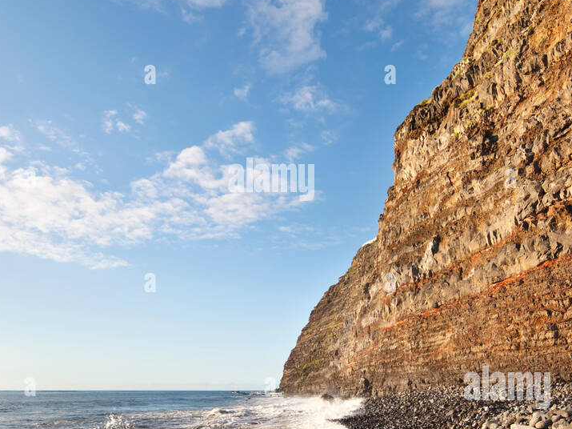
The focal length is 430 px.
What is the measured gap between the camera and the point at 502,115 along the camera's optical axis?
2463 cm

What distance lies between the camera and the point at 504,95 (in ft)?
82.2

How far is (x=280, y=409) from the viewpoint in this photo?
138ft

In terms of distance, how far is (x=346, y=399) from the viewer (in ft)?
137

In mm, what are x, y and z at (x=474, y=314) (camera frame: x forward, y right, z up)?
(23263, 10112, -5426)

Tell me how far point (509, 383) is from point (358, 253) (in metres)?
51.9

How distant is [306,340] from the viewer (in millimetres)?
78916

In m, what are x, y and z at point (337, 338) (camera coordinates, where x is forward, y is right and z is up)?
(54.73, 6.53, -15.99)

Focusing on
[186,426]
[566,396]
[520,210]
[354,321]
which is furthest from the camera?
[354,321]

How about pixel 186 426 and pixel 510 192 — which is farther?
pixel 186 426

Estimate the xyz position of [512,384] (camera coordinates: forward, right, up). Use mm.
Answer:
(19213, 10039, -7565)

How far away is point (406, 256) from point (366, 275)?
32.5ft

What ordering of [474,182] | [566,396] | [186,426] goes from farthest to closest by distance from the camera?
[186,426]
[474,182]
[566,396]

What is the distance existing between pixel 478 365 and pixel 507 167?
34.0 feet

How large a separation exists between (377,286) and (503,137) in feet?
59.0

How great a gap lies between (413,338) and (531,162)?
14379 mm

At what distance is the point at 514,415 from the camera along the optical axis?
524 inches

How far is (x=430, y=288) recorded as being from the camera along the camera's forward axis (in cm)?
2810

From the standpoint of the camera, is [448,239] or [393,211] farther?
[393,211]

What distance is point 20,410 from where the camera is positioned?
179 feet

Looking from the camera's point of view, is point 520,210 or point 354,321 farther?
point 354,321

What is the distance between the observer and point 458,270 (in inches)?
1004

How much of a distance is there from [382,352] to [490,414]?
20442mm
